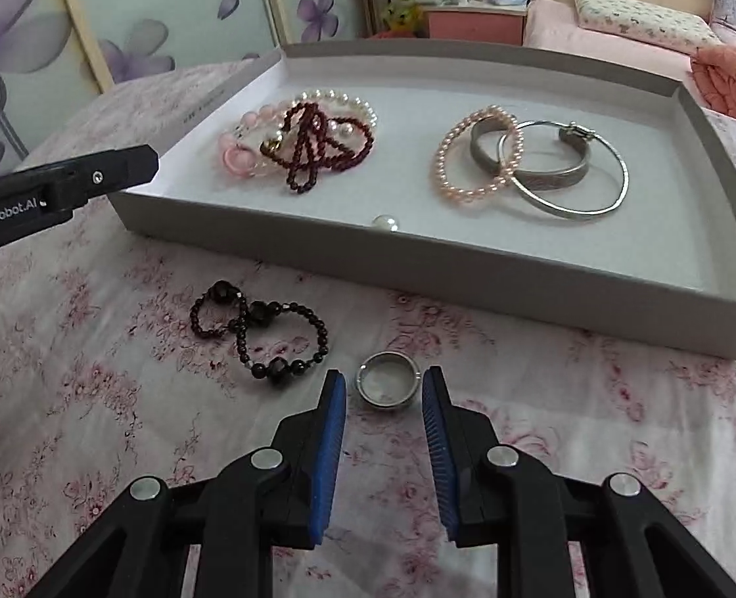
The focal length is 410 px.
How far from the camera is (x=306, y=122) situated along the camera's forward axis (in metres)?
0.206

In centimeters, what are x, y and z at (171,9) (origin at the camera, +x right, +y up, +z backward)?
(-59.2, 83.7, -86.2)

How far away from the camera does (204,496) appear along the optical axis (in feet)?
0.220

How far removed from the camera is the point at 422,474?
11.5cm

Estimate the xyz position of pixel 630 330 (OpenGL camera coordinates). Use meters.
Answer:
(0.092, -0.012, -0.121)

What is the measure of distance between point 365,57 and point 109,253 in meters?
0.236

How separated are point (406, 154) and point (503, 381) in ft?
0.458

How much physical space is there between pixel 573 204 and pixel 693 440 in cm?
12.2

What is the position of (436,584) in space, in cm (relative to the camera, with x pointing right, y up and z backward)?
(1.8, -8.2, -9.4)

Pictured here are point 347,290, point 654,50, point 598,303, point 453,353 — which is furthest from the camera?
point 654,50

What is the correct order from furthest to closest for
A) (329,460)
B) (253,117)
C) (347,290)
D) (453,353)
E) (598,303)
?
1. (253,117)
2. (347,290)
3. (453,353)
4. (598,303)
5. (329,460)

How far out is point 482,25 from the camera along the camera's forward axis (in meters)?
1.451

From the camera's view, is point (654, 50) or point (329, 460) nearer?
point (329, 460)

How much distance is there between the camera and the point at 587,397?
120 mm

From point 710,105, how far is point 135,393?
4.593 ft

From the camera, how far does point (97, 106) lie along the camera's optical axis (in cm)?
43.8

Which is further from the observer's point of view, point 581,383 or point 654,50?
point 654,50

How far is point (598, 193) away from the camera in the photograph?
0.574ft

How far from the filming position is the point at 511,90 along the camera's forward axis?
0.249 m

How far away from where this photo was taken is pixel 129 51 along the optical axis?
2.620ft

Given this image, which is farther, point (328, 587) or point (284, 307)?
point (284, 307)

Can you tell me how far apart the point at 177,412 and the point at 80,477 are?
0.057 m

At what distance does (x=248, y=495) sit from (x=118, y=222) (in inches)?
9.11
